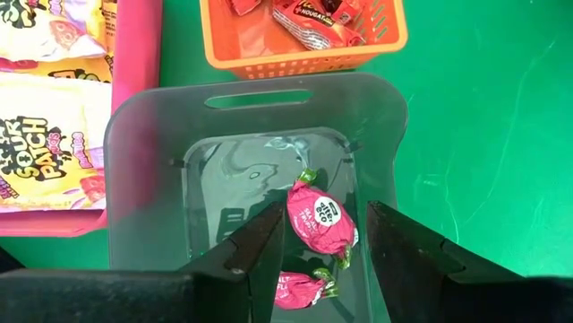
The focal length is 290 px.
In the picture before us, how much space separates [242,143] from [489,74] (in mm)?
198

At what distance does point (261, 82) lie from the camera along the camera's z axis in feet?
0.44

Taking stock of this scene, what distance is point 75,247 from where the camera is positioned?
201 millimetres

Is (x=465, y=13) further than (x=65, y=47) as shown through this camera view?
Yes

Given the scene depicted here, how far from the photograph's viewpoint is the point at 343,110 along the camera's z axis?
0.17m

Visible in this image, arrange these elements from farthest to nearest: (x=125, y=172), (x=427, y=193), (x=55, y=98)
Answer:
(x=427, y=193)
(x=55, y=98)
(x=125, y=172)

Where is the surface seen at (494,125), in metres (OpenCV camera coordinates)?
(0.159, -0.030, 0.221)

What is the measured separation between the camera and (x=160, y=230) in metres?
0.18

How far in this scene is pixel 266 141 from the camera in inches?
8.29

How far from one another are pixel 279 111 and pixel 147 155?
0.08m

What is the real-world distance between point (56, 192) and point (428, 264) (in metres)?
0.20

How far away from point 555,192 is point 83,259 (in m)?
0.35

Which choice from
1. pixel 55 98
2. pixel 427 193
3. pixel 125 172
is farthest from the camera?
pixel 427 193

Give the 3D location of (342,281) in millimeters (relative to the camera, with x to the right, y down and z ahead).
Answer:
(38, 83, 207)

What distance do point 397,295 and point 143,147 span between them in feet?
0.45

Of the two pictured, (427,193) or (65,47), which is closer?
(65,47)

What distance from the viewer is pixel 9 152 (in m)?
0.16

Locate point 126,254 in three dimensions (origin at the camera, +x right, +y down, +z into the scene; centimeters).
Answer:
(-7.9, 4.3, 13.9)

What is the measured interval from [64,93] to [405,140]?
22.3cm

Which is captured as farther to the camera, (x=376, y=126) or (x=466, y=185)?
(x=466, y=185)

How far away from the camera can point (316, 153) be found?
0.21 m

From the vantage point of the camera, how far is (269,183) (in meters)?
0.21

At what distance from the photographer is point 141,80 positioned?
174 mm
